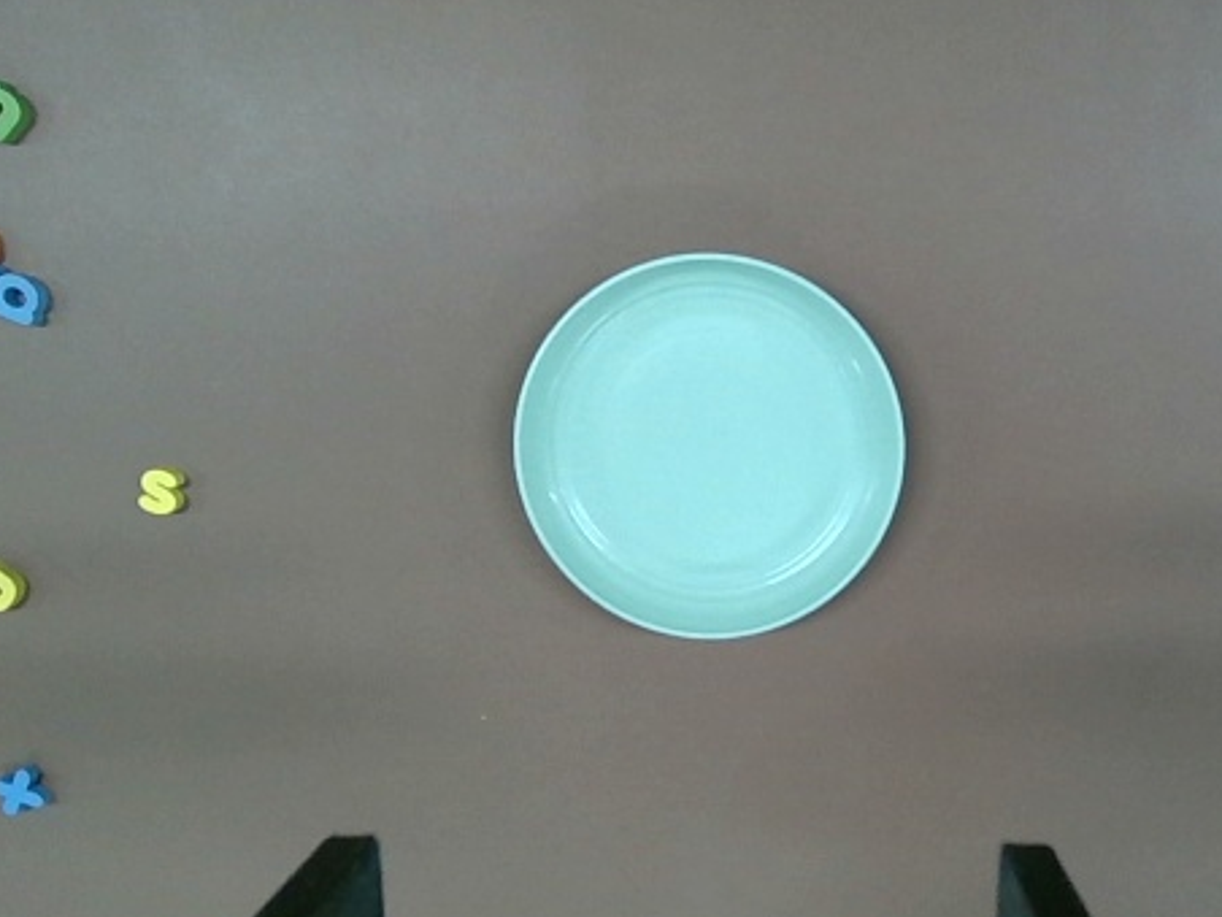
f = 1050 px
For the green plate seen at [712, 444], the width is 20.1 cm.
